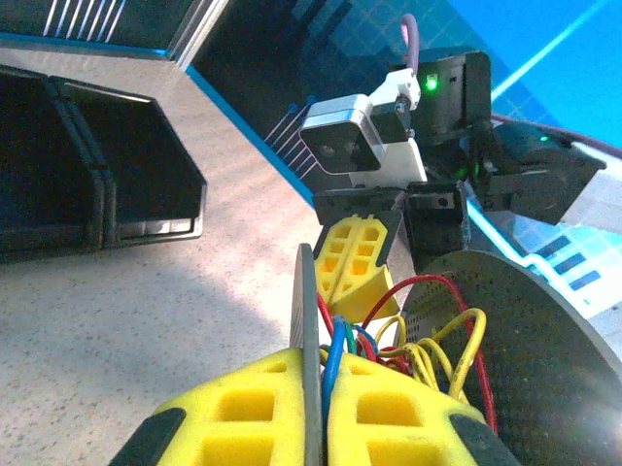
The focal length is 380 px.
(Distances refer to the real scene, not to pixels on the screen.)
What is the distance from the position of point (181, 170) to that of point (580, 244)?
2.253ft

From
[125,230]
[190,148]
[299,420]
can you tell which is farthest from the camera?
[190,148]

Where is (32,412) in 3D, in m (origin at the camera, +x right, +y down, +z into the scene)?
(-0.198, 0.128, 0.267)

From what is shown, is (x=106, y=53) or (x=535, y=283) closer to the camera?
(x=535, y=283)

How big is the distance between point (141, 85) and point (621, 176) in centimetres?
63.9

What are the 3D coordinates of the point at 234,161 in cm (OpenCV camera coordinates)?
(-13.4, -12.5, 66.5)

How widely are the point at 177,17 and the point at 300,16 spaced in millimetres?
239

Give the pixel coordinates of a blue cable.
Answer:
[335, 354]

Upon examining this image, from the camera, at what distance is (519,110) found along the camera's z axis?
0.634 m

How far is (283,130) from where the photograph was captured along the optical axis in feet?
2.585

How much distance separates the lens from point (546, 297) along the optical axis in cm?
11.6

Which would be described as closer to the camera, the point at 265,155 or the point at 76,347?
the point at 76,347

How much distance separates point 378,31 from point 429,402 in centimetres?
72.0

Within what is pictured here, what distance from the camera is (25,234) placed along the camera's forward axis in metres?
0.294

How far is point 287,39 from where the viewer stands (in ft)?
2.370

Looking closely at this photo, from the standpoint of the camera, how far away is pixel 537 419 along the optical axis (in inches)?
4.40

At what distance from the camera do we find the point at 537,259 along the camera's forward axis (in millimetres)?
709

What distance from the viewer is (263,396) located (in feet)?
0.232
